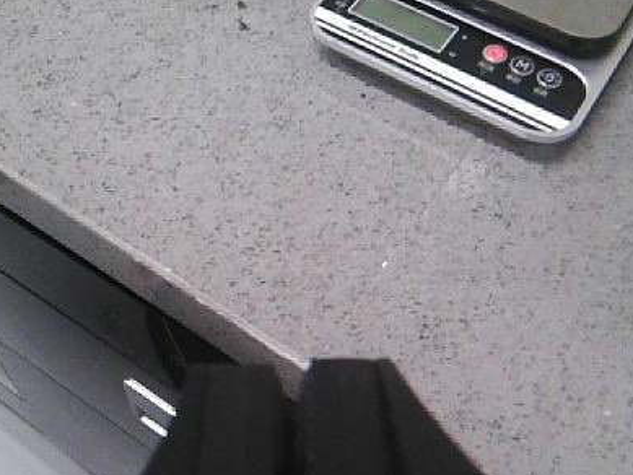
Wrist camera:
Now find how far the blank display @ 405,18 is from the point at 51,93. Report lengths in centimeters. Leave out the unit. 18.7
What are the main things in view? Digital scale, countertop, dark drawers, gripper fingers
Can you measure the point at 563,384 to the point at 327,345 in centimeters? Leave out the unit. 9.6
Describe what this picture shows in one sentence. A digital scale sits on a speckled grey countertop above dark drawers, with a dark gripper at the bottom edge of the view.
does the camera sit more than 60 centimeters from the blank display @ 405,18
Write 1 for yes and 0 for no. 0
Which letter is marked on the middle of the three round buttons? M
